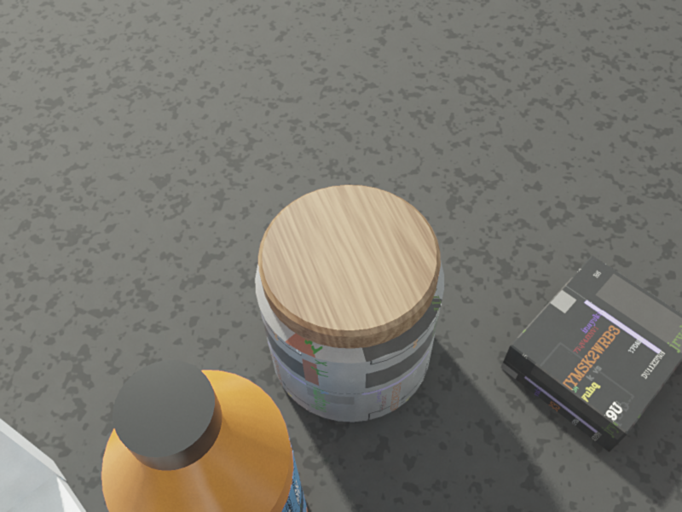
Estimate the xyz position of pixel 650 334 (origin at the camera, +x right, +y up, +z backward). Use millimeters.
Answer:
(162, -41, -347)

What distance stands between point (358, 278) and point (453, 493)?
127mm

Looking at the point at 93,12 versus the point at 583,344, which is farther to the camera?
the point at 93,12

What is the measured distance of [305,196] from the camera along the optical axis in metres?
0.314

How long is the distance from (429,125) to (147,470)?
338 mm

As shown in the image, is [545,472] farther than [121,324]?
No

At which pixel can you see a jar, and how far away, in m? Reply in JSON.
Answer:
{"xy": [349, 300], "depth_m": 0.282}

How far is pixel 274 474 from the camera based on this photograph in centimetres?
22.5

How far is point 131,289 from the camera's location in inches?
15.86

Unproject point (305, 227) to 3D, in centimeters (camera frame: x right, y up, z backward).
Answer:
(-1.6, 1.3, -30.4)

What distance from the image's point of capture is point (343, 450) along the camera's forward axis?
1.131 ft

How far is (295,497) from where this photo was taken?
0.848 feet

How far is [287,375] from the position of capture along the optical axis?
330 mm

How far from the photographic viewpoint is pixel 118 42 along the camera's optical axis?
535 millimetres

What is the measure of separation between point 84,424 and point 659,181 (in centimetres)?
38.8

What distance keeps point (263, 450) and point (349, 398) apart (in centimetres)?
10.2

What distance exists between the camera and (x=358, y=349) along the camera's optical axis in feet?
0.940

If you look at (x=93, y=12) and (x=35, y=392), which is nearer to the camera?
(x=35, y=392)
